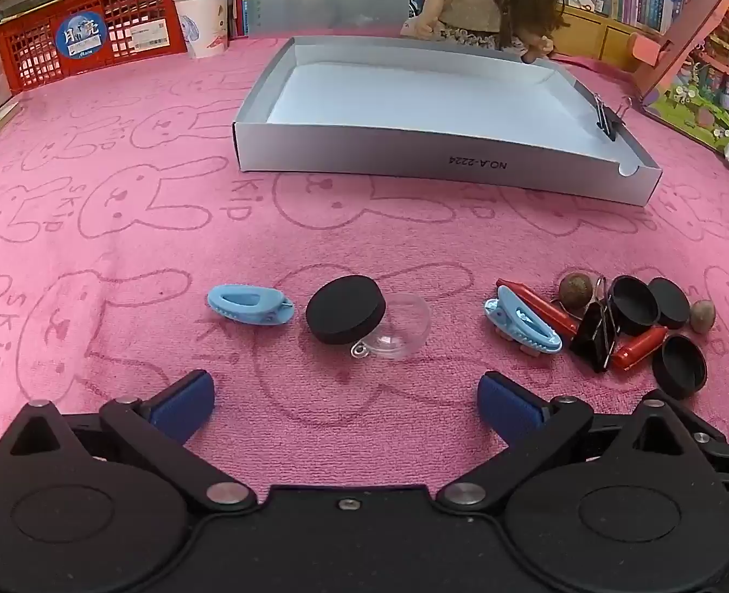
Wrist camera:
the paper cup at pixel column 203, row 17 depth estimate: 0.388 meters
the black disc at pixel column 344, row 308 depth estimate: 0.167 meters
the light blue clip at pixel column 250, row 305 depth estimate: 0.167 meters
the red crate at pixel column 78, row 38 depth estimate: 0.413 meters
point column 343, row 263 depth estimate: 0.201 meters
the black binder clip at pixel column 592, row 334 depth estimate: 0.162 meters
